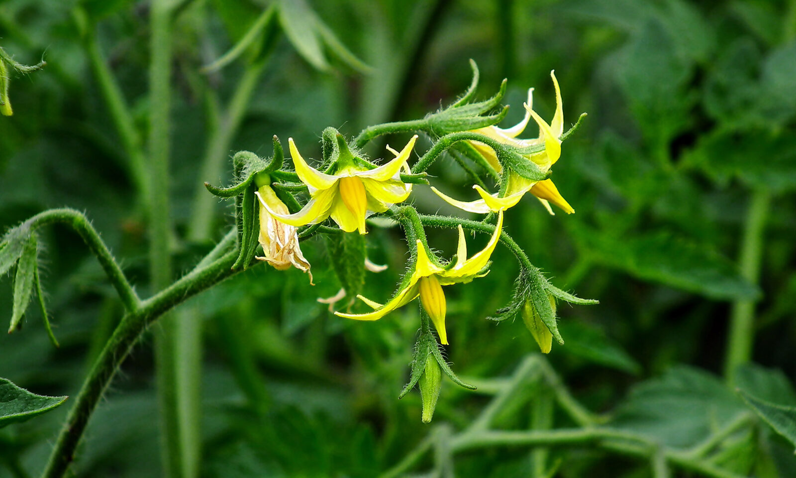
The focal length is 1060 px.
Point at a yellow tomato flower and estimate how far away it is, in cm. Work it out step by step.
Position in the image: (435, 281)
Edge pixels: (341, 316), (501, 229)
Size in the image = sqrt((501 - 341)^2 + (316 - 229)^2) = 182 px
Real size: about 2.5 cm
Distance = focal length * real size / size in the image = 1060 * 2.5 / 182 = 14.6 cm
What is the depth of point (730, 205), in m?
0.30
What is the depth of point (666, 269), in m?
0.24
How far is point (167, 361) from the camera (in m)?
0.22
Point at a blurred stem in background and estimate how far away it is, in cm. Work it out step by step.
Position in the image: (751, 274)
Edge pixels: (731, 382), (761, 189)
Size in the image = sqrt((761 - 731)^2 + (382 - 189)^2) = 195 px
Real size: about 5.3 cm
Distance = focal length * real size / size in the image = 1060 * 5.3 / 195 = 28.8 cm
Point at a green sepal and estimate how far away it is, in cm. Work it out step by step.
Position in the image: (23, 281)
Edge pixels: (12, 331), (34, 233)
Size in the image = sqrt((34 - 12)^2 + (331 - 233)^2) = 100 px
Real size: about 1.4 cm
Distance = focal length * real size / size in the image = 1060 * 1.4 / 100 = 14.8 cm
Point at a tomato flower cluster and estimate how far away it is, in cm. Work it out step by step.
Position in the image: (388, 197)
Edge pixels: (207, 185), (573, 210)
Size in the image = sqrt((573 - 207)^2 + (210 - 185)^2) = 367 px
Real size: about 5.1 cm
Distance = focal length * real size / size in the image = 1060 * 5.1 / 367 = 14.7 cm
